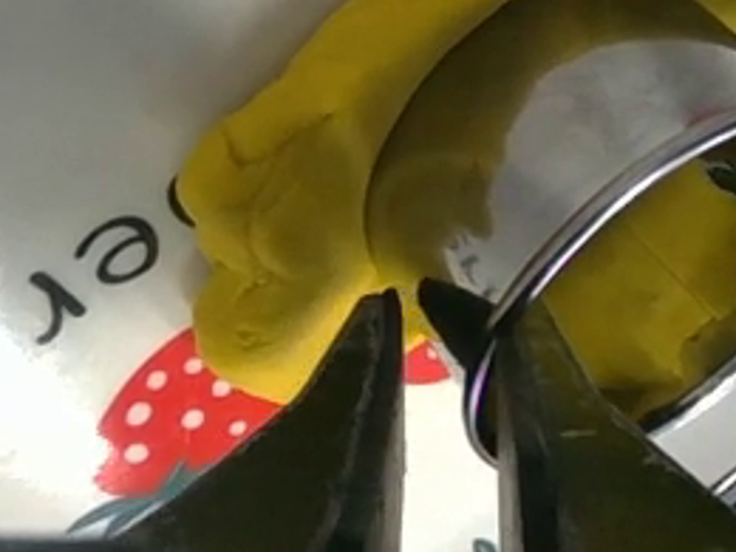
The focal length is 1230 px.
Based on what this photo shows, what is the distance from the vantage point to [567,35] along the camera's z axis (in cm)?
13.6

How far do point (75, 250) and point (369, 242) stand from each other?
0.034m

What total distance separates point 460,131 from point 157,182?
0.034 m

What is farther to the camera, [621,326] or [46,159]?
[621,326]

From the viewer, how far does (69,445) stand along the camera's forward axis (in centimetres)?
16.4

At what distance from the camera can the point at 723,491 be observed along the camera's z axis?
1.037 ft

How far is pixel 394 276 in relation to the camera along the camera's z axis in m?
0.150

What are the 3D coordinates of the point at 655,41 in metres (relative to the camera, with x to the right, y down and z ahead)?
(0.033, -0.027, 0.136)

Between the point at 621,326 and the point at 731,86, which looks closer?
the point at 731,86

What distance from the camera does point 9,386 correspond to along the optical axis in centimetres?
15.0

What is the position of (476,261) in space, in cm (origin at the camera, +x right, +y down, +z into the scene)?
(1.2, -0.2, 13.7)

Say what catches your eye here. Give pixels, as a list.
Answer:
- metal ring cutter [607, 210]

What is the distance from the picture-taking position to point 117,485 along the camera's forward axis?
6.92 inches

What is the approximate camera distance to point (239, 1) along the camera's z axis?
0.411 ft

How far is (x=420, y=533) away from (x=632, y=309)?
0.313 feet

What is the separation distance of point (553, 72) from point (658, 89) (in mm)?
12

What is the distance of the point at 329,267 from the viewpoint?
14.8 centimetres
